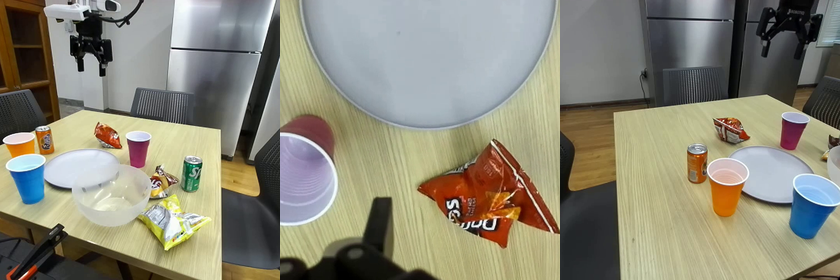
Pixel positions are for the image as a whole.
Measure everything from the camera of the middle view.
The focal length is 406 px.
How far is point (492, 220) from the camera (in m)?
0.464
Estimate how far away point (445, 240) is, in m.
0.540
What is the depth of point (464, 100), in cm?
46.7
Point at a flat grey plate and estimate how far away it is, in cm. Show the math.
Location: (428, 42)
Edge pixels: (311, 50), (545, 50)
Size in pixels = 545 - 311 = 234 px
Actual size ≈ 25.3 cm
Distance from the camera = focal length · actual size / size in pixels = 406 · 25.3 / 234 = 43.9 cm
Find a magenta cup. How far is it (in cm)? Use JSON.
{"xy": [287, 178], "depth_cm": 42.2}
